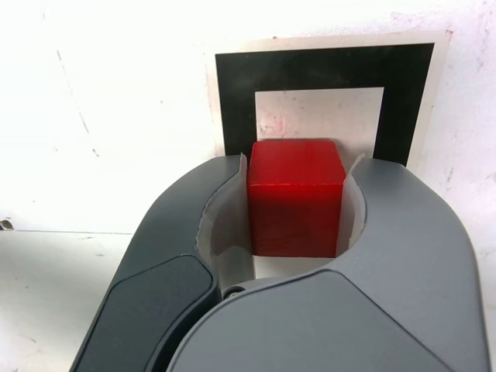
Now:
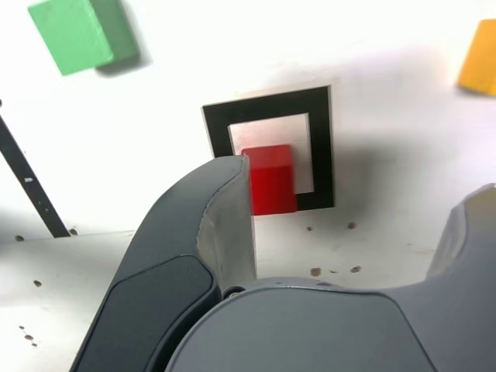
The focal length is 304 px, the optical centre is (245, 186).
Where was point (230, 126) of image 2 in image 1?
[256, 95]
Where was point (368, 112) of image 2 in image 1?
[486, 98]
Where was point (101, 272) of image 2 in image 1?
[46, 281]
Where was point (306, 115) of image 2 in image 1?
[382, 91]
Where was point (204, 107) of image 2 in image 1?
[217, 56]
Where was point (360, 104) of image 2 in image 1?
[477, 82]
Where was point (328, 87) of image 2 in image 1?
[432, 47]
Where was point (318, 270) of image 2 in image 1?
hidden
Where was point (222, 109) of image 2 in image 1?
[247, 64]
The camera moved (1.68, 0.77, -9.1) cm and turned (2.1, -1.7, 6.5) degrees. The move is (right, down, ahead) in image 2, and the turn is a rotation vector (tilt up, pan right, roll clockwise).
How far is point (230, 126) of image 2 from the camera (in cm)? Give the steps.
Match in image 1: (256, 95)
Lens distortion: small
Corrected for the turn = (256, 95) rotated by (-2.1, 1.7, -6.5) degrees = (255, 106)
Shift in x = 255 - 230 = 25 px
Pixels from centre = 255 - 245 = 10 px
Depth = (focal length * move right - pixels from centre * move ahead) / shift = (304 * 1.68 - 10 * (-9.1)) / 25 = (510.72 - (-91)) / 25 = 601.72 / 25 = 24.1 cm
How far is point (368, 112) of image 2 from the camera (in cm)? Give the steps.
Match in image 1: (486, 98)
Lens distortion: small
Corrected for the turn = (486, 98) rotated by (-2.1, 1.7, -6.5) degrees = (487, 81)
Shift in x = 487 - 368 = 119 px
Pixels from centre = 487 - 245 = 242 px
Depth = (focal length * move right - pixels from centre * move ahead) / shift = (304 * 1.68 - 242 * (-9.1)) / 119 = (510.72 - (-2202.2)) / 119 = 2712.92 / 119 = 22.8 cm
